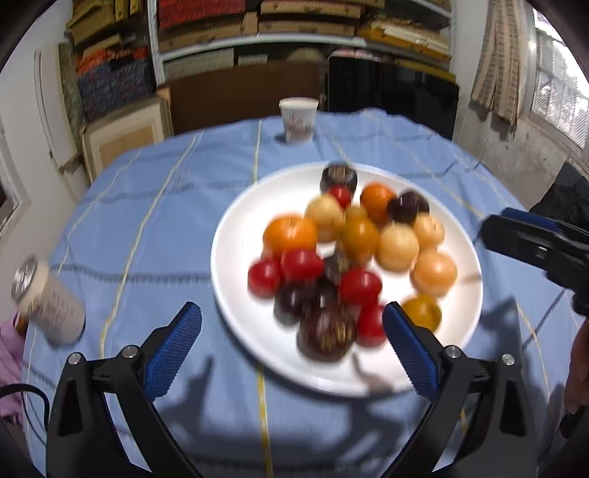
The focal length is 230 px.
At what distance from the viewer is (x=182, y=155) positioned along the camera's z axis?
1.351 feet

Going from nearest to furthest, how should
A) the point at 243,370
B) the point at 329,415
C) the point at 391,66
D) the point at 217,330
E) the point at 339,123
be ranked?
the point at 329,415 < the point at 243,370 < the point at 217,330 < the point at 339,123 < the point at 391,66

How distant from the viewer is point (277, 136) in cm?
44.1

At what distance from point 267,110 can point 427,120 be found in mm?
1056

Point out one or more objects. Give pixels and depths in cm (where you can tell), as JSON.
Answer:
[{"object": "drink can", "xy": [48, 305]}, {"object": "white plate", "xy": [232, 235], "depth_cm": 20.6}, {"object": "paper cup", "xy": [297, 120], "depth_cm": 36.7}]

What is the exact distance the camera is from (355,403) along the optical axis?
12.9 centimetres

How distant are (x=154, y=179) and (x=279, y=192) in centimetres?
25.9

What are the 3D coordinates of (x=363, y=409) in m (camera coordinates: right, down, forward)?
(0.052, 0.121, 0.125)

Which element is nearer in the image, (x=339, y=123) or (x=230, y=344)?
(x=230, y=344)

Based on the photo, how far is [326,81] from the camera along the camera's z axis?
3.364 feet

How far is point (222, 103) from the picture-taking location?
3.328 feet

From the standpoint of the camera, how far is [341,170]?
0.845ft

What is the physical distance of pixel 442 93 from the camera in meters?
1.02

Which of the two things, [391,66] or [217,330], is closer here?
[217,330]

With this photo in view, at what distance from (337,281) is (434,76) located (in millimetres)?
1598

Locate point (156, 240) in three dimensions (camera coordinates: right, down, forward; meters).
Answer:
(-0.165, -0.002, 0.242)

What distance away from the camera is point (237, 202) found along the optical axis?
223 mm

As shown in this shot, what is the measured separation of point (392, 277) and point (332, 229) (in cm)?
7.3
